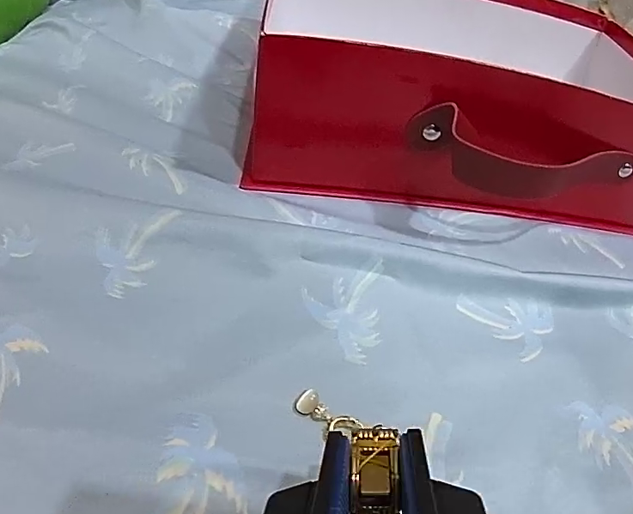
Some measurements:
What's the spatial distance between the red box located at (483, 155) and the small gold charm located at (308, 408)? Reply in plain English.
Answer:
Somewhere around 5.7 inches.
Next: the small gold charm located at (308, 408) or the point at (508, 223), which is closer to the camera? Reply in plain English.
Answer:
The small gold charm located at (308, 408).
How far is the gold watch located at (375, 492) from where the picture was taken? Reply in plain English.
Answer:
Looks like 4.1 inches.
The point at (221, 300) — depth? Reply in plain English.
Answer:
9.0 inches.
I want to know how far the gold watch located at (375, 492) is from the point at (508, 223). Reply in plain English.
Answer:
Somewhere around 9.2 inches.
